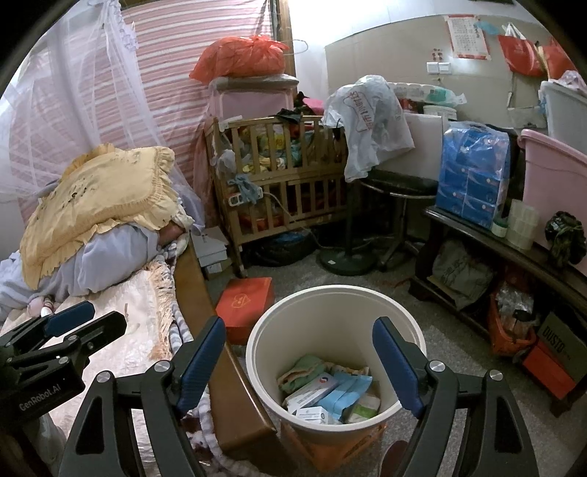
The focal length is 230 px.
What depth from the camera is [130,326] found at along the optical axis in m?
0.346

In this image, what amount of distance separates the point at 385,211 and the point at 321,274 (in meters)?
0.649

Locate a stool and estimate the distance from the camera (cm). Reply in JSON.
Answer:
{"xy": [400, 188], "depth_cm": 91.6}

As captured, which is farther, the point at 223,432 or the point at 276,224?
the point at 276,224

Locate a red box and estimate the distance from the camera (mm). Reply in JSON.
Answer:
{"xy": [246, 304], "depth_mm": 901}

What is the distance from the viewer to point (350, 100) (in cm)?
77.8

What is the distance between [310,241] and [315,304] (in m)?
0.945

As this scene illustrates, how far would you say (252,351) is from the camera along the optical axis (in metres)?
0.308

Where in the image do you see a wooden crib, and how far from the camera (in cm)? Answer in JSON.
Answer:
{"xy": [278, 171], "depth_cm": 108.3}

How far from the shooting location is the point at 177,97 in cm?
112.8

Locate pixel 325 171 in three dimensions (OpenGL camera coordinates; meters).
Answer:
(0.169, 0.496, -1.200)

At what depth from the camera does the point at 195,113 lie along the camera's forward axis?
1.256 meters

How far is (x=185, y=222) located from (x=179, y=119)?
1.191m

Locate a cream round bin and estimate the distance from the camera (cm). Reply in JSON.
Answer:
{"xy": [329, 304], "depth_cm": 41.9}

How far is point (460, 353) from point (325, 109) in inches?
47.90

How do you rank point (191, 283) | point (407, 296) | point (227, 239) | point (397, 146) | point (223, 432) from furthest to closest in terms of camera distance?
point (227, 239) > point (407, 296) > point (397, 146) > point (191, 283) > point (223, 432)

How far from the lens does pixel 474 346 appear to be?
657 mm

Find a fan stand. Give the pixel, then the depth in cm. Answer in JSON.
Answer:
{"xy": [349, 260], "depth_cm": 125.1}

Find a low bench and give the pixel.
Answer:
[513, 257]

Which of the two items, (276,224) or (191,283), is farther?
(276,224)

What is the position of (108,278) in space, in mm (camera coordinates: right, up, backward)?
(-470, -47, -426)

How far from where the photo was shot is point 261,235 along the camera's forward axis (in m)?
1.193

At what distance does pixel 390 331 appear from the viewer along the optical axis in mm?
99
